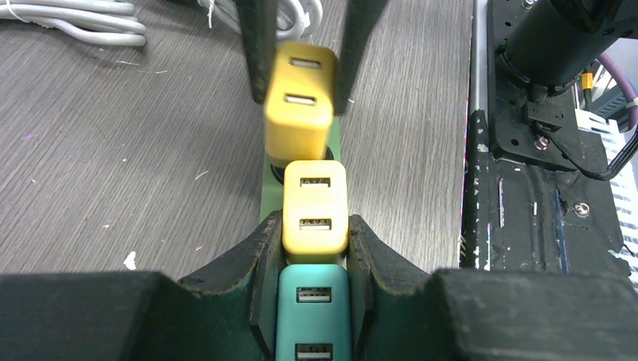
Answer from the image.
<question>Look at the green power strip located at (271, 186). Is the teal boxy USB plug located at (313, 302) farther from the camera than that, or closer?</question>
<answer>closer</answer>
<question>For the yellow plug located at (315, 191) to reach the location of the green power strip located at (271, 186), what distances along the camera's left/right, up/down and forward/back are needed?</question>
<answer>left: 2.5 cm, up: 0.2 cm and forward: 5.2 cm</answer>
<question>Ignoring left and right, is the teal boxy USB plug located at (313, 302) up or down from the yellow plug located at (315, 191) in the picture?</question>
<answer>down</answer>
